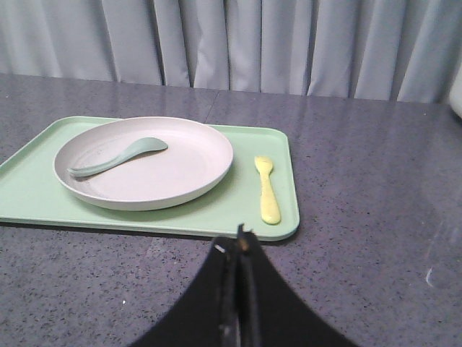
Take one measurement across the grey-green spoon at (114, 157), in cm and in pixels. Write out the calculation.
Actual span ≈ 13.7 cm
Endpoints: (70, 174), (162, 140)
Span in the image = √((162 - 70)² + (174 - 140)²) = 98 px
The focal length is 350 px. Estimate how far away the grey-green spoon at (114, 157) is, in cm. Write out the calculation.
Depth = focal length × actual span / span in the image = 350 × 13.7 / 98 = 48.9 cm
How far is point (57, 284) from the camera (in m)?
0.320
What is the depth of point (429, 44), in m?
0.710
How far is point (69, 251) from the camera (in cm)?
35.6
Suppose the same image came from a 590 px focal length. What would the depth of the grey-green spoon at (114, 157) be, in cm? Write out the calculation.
Depth = focal length × actual span / span in the image = 590 × 13.7 / 98 = 82.5 cm
